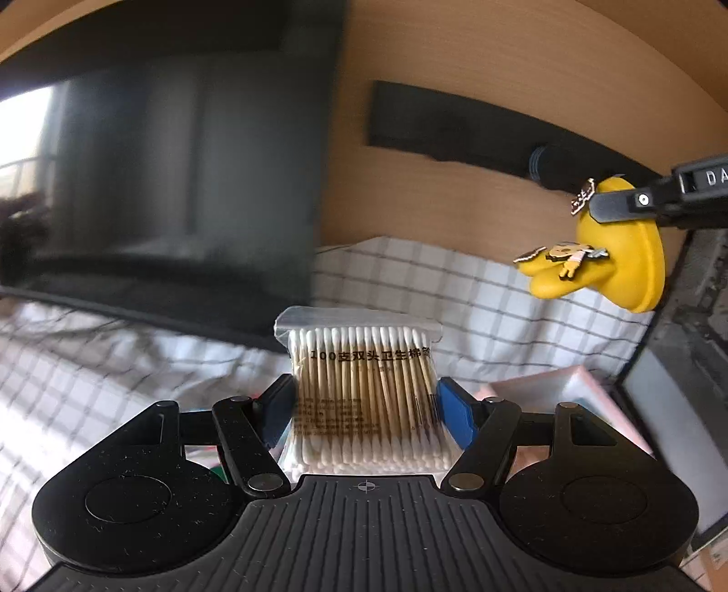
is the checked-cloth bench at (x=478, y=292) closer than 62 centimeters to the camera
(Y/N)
Y.
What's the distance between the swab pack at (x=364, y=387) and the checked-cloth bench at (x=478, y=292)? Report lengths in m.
Straight line: 0.364 meters.
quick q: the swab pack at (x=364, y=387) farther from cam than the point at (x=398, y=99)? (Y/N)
N.
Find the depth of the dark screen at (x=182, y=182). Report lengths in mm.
I'd say 290 millimeters.
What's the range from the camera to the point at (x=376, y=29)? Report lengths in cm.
Maybe 31.6 centimeters.
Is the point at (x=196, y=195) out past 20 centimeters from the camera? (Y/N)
Y.
